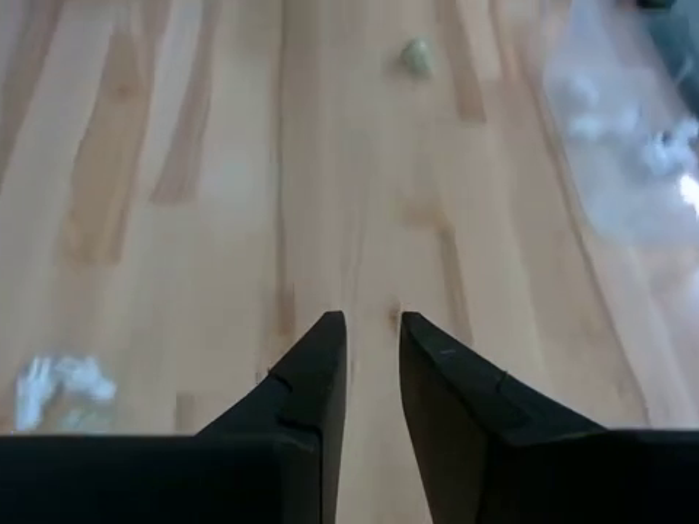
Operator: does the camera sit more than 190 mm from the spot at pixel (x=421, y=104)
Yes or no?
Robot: yes
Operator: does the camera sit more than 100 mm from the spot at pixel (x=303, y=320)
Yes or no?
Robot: yes
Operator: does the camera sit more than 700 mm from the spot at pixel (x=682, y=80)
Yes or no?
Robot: no
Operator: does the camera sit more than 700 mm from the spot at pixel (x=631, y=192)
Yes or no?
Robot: no
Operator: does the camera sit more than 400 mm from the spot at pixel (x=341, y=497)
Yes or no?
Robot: no
